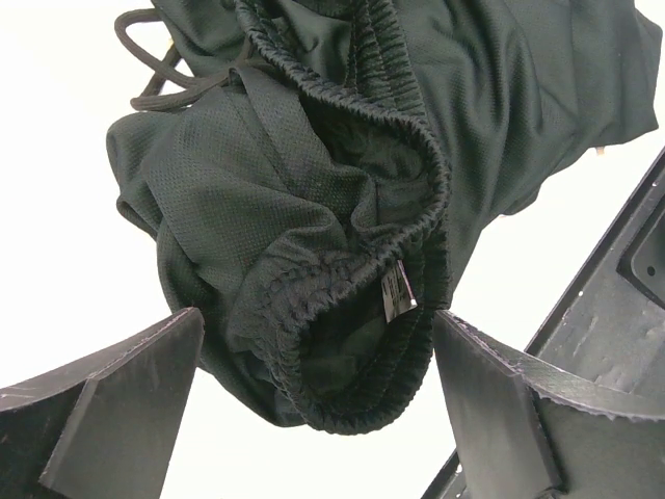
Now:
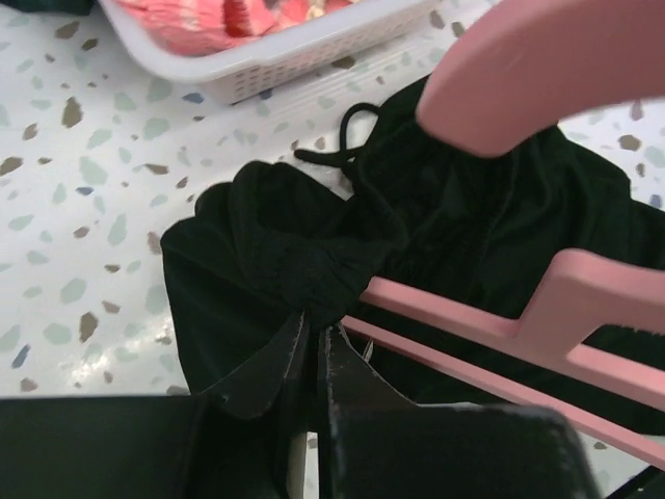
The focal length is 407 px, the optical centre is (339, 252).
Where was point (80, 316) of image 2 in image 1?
out of view
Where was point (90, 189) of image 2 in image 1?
out of view
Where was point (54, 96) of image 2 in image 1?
out of view
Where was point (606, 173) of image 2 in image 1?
out of view
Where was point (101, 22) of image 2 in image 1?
out of view
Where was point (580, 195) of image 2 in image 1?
out of view
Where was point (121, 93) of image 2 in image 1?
out of view
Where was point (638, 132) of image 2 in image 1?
out of view
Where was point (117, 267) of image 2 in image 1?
out of view
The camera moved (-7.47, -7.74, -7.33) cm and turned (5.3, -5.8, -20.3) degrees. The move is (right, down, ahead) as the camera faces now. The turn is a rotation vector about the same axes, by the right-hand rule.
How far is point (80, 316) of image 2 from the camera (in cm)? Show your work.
Same point in image 1: out of view, so can't triangulate
Depth ≈ 28.5 cm
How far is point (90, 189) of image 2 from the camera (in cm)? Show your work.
Same point in image 1: out of view, so can't triangulate
Depth ≈ 30.0 cm
